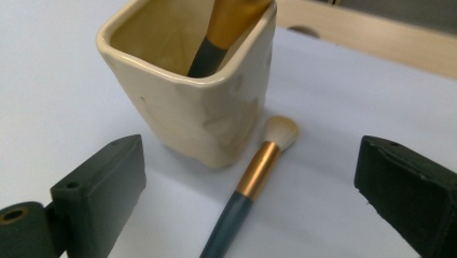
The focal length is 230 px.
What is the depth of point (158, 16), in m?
0.155
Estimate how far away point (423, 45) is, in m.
0.282
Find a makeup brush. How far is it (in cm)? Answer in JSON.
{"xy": [281, 128], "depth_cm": 18.5}
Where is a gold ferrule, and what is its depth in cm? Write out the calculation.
Pixel: (255, 175)
Endpoints: (245, 195), (273, 143)
Apparent size = sqrt((273 - 245)^2 + (195 - 143)^2) = 59 px
Physical size ≈ 4.5 cm
Depth = focal length * physical size / apparent size = 230 * 4.5 / 59 = 17.5 cm
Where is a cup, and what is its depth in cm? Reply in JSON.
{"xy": [198, 111], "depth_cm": 11.8}
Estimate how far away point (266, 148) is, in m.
0.182
